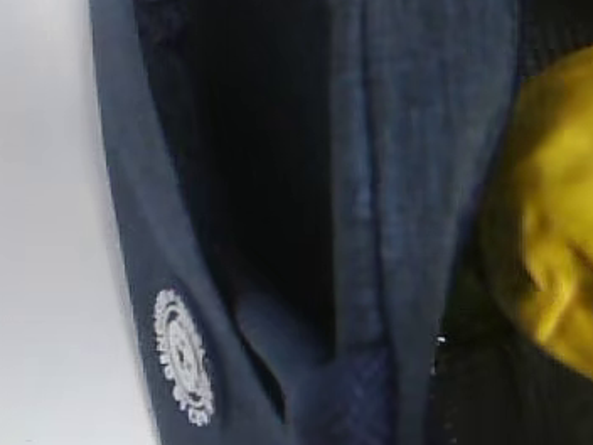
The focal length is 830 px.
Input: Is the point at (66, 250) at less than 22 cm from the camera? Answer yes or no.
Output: no
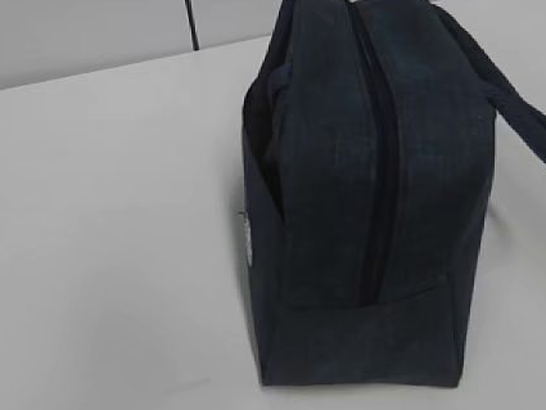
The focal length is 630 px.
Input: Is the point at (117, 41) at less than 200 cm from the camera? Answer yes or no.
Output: yes
